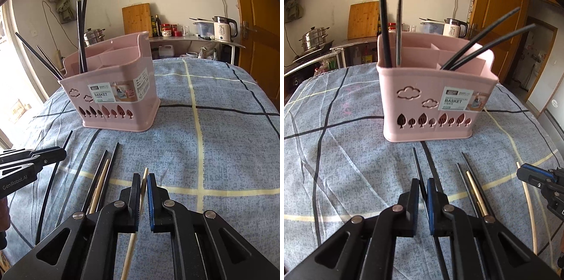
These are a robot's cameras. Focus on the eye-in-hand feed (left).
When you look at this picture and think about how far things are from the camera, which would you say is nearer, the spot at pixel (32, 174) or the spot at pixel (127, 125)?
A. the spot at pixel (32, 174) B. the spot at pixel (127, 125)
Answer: A
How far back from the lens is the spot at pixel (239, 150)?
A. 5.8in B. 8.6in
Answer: A
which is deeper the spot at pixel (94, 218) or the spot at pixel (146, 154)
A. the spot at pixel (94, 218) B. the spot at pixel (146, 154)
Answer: B
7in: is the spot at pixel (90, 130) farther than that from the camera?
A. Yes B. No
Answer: A
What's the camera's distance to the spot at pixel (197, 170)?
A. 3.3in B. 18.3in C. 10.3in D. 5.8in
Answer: D
